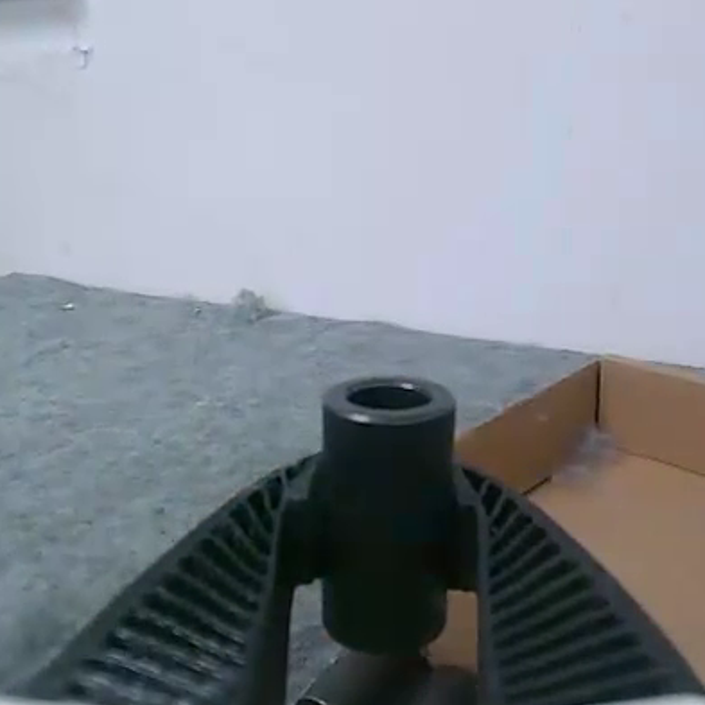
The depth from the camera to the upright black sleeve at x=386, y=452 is 11.0 centimeters.
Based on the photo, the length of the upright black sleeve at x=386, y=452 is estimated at 4.0 centimeters.
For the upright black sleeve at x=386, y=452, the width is 2.1 centimeters.
